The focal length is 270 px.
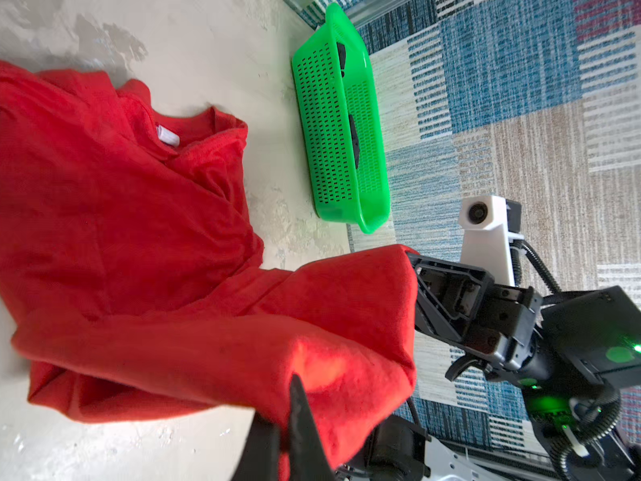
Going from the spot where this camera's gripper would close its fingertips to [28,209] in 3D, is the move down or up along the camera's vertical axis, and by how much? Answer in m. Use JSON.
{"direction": "up", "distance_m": 0.066}

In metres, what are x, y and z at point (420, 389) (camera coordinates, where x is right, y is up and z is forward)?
(0.249, -0.356, 0.746)

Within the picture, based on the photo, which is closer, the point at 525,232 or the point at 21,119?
the point at 21,119

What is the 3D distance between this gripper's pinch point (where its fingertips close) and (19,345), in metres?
0.16

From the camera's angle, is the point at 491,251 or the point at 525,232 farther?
the point at 525,232

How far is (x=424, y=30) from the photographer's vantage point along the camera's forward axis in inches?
22.63

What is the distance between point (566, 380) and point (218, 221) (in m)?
0.38

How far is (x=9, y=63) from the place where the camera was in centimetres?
13.2

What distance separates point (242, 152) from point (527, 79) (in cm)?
53.6

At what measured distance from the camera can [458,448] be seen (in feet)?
2.36

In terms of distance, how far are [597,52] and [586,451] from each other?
54.3 centimetres

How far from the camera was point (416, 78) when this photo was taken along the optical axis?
0.60m

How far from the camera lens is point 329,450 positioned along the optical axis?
101 mm

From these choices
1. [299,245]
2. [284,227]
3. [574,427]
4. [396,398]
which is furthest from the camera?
[299,245]

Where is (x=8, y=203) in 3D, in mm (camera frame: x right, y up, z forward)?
(-187, 21, 135)

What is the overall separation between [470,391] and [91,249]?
2.601 feet

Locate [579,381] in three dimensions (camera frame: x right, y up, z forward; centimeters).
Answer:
(24.0, -12.4, 29.7)

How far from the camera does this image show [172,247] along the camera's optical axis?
23.9cm

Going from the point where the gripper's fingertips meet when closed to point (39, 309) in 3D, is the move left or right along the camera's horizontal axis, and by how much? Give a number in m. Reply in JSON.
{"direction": "left", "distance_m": 0.159}

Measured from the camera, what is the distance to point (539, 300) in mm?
258

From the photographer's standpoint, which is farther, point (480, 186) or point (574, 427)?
point (480, 186)

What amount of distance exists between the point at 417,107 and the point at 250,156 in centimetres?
42.8

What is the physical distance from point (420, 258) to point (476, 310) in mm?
65

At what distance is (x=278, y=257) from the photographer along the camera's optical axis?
39.6 centimetres

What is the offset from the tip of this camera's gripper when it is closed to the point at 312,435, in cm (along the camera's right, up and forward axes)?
(1.2, 0.4, -2.7)

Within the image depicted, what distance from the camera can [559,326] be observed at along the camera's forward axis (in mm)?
287

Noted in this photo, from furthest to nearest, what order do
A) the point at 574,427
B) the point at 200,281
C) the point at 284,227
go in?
the point at 284,227, the point at 574,427, the point at 200,281
